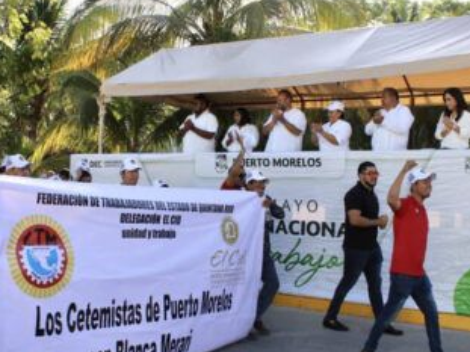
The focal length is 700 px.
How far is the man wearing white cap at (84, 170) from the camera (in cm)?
969.5
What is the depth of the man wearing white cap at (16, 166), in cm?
798.4
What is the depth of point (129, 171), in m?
7.98
